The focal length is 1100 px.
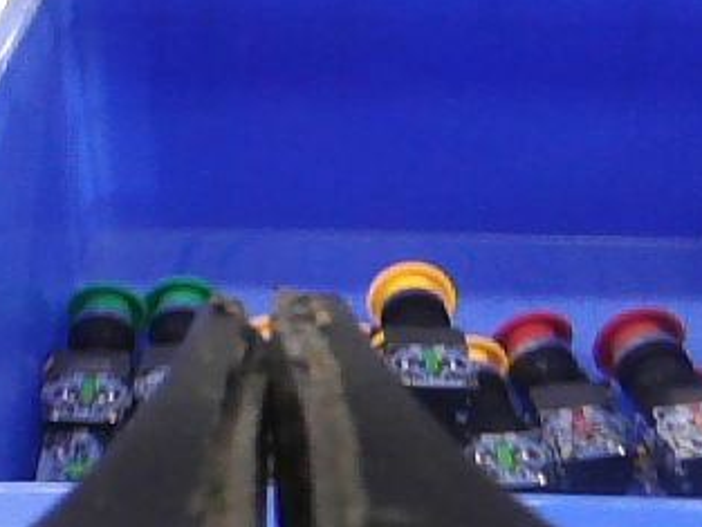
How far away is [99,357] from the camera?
461 millimetres

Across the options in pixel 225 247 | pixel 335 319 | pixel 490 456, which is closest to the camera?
pixel 335 319

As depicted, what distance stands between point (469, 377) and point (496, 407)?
3.2 centimetres

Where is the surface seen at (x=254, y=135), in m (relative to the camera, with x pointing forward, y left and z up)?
(0.542, 0.048, 0.063)

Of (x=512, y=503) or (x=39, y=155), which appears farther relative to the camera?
(x=39, y=155)

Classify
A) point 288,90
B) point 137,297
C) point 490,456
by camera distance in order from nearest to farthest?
1. point 490,456
2. point 137,297
3. point 288,90

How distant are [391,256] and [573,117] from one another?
0.114 metres

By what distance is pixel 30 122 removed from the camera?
0.436 meters

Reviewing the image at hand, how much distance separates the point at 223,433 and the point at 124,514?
0.045ft

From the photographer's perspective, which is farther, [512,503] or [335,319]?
[335,319]

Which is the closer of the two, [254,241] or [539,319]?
[539,319]

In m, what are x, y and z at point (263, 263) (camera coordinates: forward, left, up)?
(0.563, 0.044, 0.000)

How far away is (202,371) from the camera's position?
0.095 m

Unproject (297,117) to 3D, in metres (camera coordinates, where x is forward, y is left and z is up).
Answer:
(0.537, 0.026, 0.071)

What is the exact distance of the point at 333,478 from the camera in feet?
0.266

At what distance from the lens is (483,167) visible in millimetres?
562

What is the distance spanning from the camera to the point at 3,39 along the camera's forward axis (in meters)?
0.416

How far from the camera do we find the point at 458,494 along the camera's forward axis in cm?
7.8

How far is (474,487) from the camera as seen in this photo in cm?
7.9

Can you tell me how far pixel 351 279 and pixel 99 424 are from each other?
0.164 metres

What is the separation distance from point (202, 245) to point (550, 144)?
18.3cm

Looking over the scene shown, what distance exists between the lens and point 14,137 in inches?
16.27

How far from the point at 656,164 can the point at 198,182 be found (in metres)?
0.230
